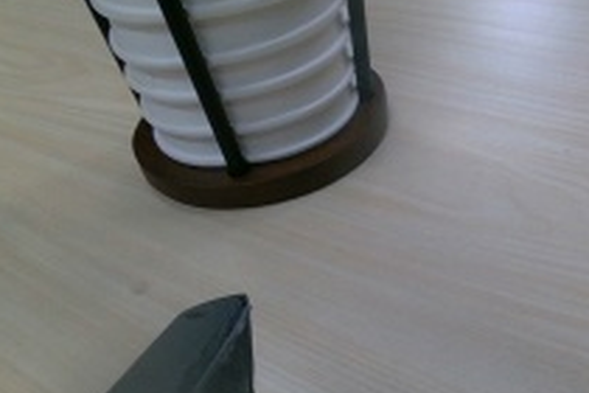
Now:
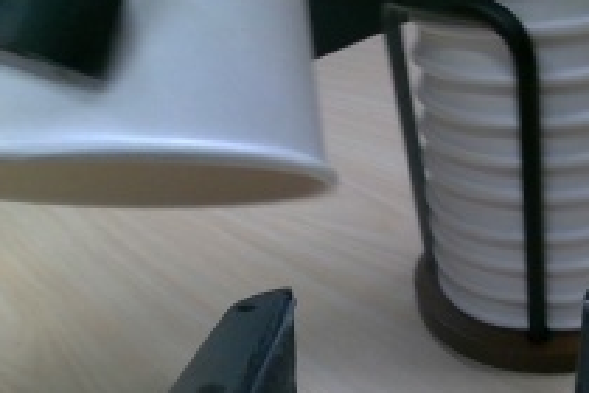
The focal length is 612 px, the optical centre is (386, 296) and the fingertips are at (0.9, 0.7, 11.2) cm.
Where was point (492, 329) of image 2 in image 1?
[196, 170]
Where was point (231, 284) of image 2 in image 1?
out of view
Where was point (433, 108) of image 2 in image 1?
out of view
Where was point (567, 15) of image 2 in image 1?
out of view
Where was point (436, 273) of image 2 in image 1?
[152, 130]
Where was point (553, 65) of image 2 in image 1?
out of view
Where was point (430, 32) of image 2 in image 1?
out of view
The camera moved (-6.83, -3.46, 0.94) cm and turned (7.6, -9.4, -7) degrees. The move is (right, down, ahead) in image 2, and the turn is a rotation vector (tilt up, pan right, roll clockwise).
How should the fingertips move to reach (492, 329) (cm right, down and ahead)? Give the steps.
Match in image 1: (196, 170)
Lens distortion: small
Corrected for the turn = (196, 170) rotated by (-7.6, 9.4, 7) degrees = (315, 241)
Disparity in x = 315 − 492 = -177 px
Pixels from centre = 315 − 386 = -71 px
Depth = (focal length × move right − pixels from centre × move ahead) / disparity = (612 × (-6.83) − (-71) × 0.94) / (-177) = (-4179.96 − (-66.74)) / (-177) = -4113.22 / (-177) = 23.2 cm
Right of the camera = (x − centre x) × depth / focal length = (492 − 386) × 23.2 / 612 = 4.0 cm
Down from the camera = (y − centre y) × depth / focal length = (329 − 296) × 23.2 / 612 = 1.3 cm
Offset = (right, down, depth) − fingertips = (4.0, 1.3, 23.2) − (0.9, 0.7, 11.2) = (3.1, 0.6, 12.0) cm
Would the fingertips close on that exact spot? no
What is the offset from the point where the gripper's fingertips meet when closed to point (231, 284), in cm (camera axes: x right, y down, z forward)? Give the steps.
Match in image 1: out of view, so can't triangulate
Depth ≈ 30.4 cm
Right of the camera = (x − centre x) × depth / focal length = (231 − 386) × 30.4 / 612 = -7.7 cm
Down from the camera = (y − centre y) × depth / focal length = (284 − 296) × 30.4 / 612 = -0.6 cm
Offset = (right, down, depth) − fingertips = (-7.7, -0.6, 30.4) − (0.9, 0.7, 11.2) = (-8.6, -1.3, 19.2) cm
Would the fingertips close on that exact spot? no
